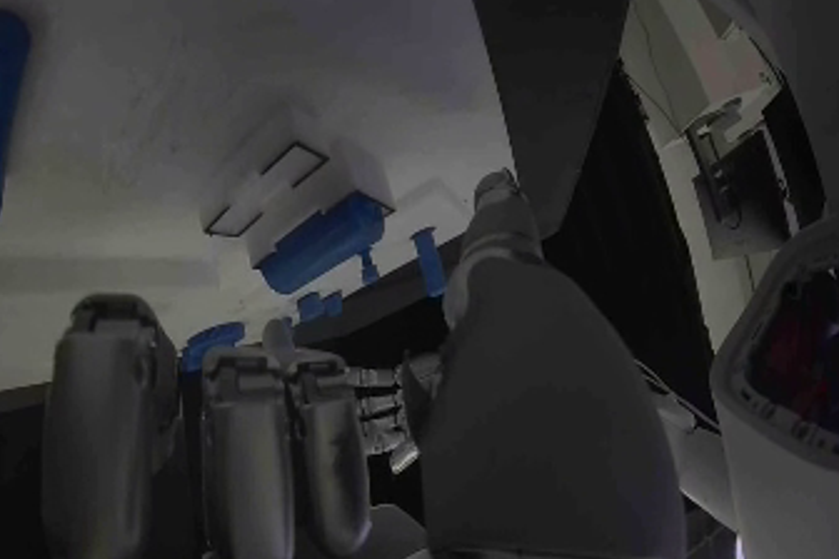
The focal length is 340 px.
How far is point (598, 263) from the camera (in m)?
1.103
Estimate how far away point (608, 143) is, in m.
1.040
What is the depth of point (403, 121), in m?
0.136
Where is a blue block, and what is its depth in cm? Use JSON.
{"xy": [350, 228], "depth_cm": 14.2}
